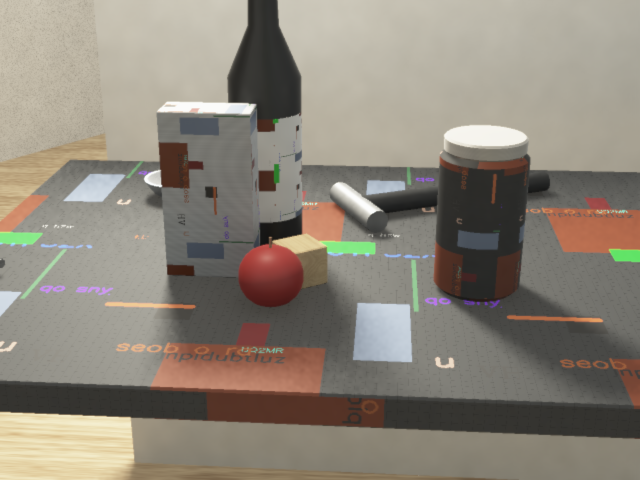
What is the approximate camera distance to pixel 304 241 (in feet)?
2.976

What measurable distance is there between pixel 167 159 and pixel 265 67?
0.133 m

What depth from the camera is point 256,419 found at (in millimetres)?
729

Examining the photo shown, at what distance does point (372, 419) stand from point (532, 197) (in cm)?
52.6

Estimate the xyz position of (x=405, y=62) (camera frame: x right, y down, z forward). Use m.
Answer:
(0.133, -0.277, 1.427)

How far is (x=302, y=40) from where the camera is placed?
142.6 cm

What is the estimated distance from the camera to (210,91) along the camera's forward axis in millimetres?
1467

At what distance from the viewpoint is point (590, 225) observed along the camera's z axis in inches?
41.83

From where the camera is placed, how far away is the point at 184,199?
0.897 metres

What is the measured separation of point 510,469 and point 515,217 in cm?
97.1

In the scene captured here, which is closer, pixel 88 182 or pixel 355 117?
pixel 88 182

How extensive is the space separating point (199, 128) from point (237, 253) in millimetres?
131

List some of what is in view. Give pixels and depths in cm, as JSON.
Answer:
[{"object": "jar", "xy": [481, 212], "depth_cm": 83.2}]

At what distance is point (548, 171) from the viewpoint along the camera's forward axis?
4.120 feet

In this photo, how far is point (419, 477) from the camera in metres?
1.702

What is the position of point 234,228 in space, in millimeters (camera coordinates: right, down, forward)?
(-84, -11, 903)

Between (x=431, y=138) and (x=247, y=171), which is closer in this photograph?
(x=247, y=171)

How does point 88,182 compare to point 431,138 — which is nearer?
point 88,182
